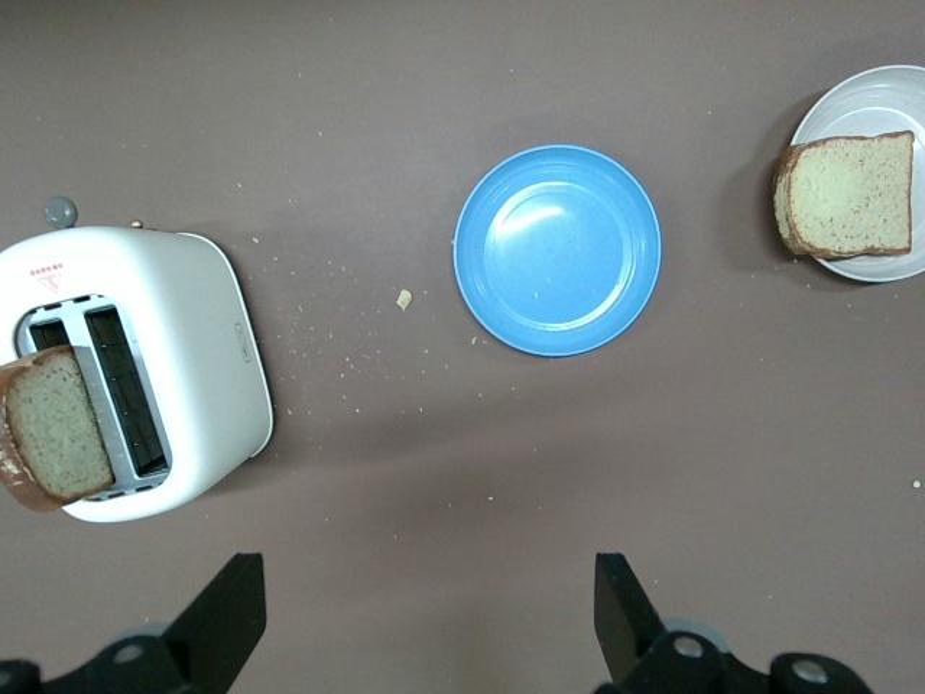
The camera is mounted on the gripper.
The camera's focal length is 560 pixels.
[request] To hold on to the toaster with a single half-width crop, which side should I cut away, left or right?
[reply] right
[request] Would packing the toaster away shrink the tally of items right of the gripper in the camera's view?
[reply] no
